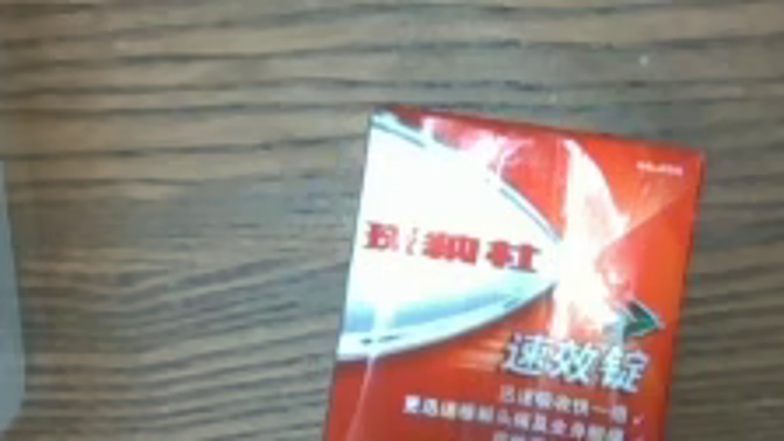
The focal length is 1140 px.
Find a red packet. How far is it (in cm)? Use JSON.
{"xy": [526, 222], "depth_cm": 23.6}
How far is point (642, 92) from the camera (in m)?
0.27
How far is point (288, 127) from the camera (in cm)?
27.3
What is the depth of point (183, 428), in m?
0.28
